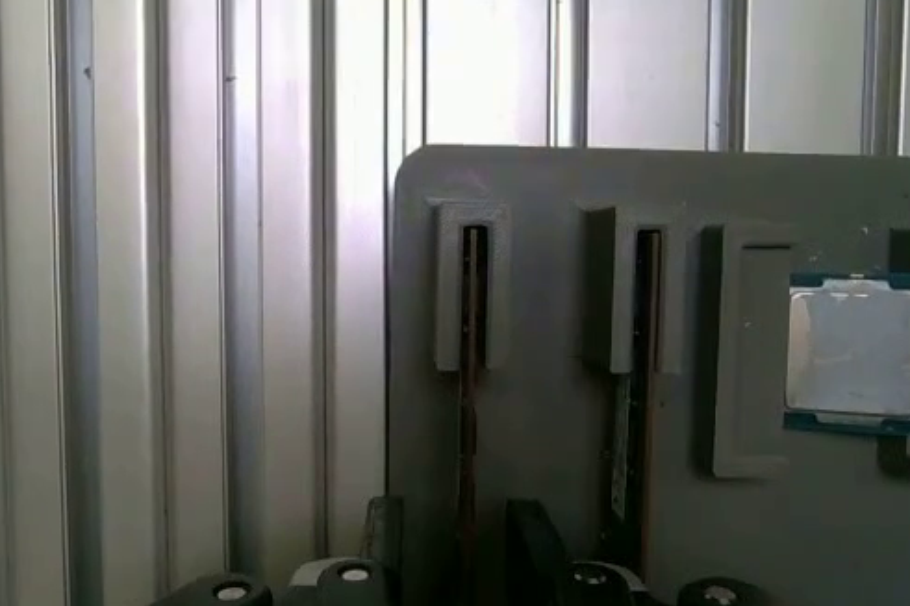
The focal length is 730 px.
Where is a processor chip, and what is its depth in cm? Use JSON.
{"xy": [862, 334], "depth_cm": 16.5}
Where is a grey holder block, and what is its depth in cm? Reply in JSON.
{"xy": [455, 214], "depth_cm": 15.1}
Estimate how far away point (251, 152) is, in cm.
17.4
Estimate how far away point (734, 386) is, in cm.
16.5
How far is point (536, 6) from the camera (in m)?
0.174
